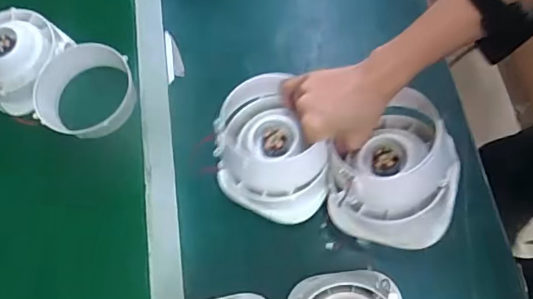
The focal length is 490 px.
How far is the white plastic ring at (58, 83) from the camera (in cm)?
66.9
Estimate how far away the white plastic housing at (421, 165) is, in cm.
52.7
